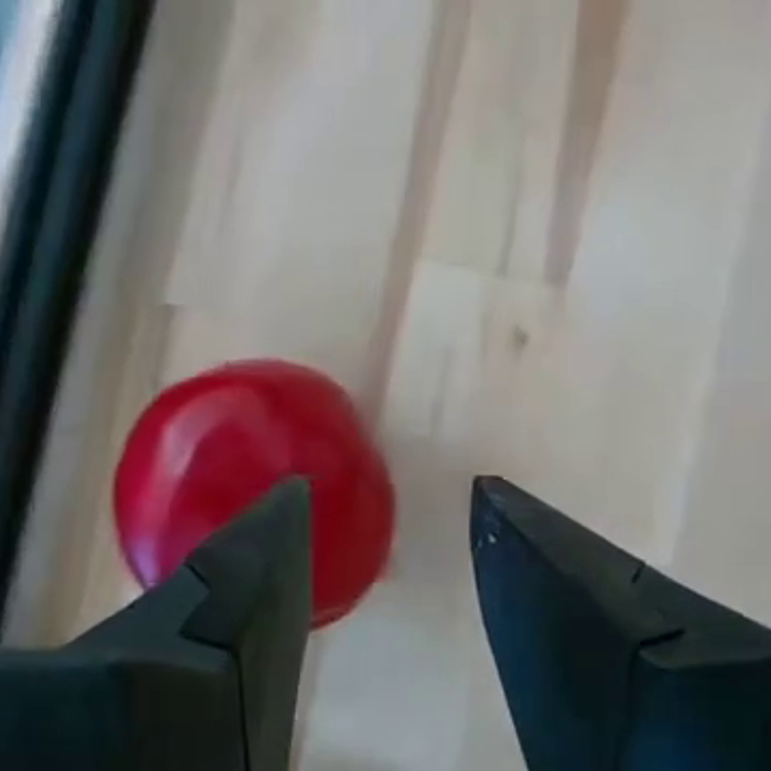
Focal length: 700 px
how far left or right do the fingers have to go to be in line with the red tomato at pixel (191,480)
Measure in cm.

left 4.0 cm

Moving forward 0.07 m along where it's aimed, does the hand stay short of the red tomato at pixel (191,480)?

nope

